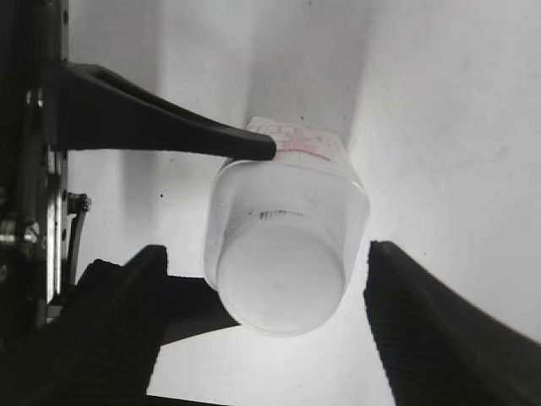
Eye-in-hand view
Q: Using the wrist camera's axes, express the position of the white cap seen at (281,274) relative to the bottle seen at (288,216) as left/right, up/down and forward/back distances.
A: left 0.2 cm, down 1.7 cm and back 0.4 cm
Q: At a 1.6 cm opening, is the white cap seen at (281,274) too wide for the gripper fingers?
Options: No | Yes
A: Yes
